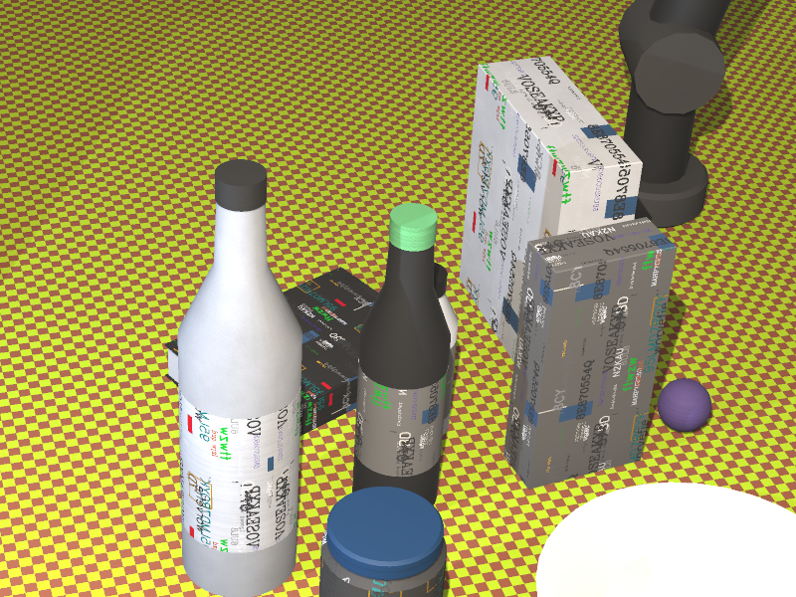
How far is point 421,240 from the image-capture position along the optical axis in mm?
1123

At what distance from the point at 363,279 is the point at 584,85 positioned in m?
0.41

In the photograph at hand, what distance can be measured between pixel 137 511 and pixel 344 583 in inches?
8.71

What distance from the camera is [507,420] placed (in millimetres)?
1280

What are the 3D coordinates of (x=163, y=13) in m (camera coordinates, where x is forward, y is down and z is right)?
(1.853, -0.295, -0.243)

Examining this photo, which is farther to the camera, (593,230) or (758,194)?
(758,194)

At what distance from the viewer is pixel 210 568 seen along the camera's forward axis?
3.802ft

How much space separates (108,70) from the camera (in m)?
1.75

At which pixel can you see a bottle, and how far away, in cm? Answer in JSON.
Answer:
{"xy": [403, 365], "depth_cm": 116.0}

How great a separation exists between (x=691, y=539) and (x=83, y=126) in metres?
0.73

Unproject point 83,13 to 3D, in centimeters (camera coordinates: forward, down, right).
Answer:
(184.3, -29.4, -32.4)

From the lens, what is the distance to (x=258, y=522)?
1135mm

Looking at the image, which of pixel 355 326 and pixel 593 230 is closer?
pixel 593 230

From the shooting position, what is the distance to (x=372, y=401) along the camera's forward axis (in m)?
1.19

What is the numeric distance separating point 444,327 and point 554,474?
168 millimetres

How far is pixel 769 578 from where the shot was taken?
1205 mm

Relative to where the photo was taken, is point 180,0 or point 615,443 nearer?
point 615,443

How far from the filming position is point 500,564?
1.21 meters
